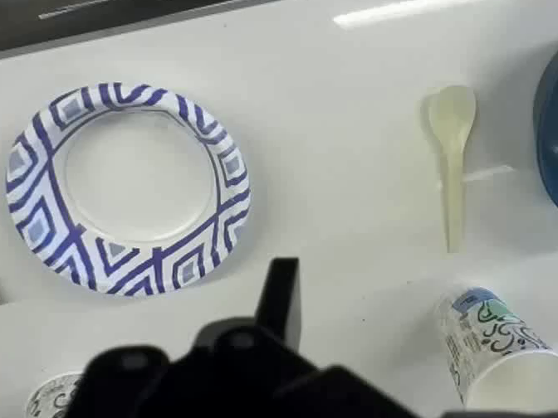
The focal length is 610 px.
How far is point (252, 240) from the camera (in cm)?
46.7
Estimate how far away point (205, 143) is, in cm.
40.4
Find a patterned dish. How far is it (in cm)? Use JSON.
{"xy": [119, 267], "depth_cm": 42.8}
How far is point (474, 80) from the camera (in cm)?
44.9
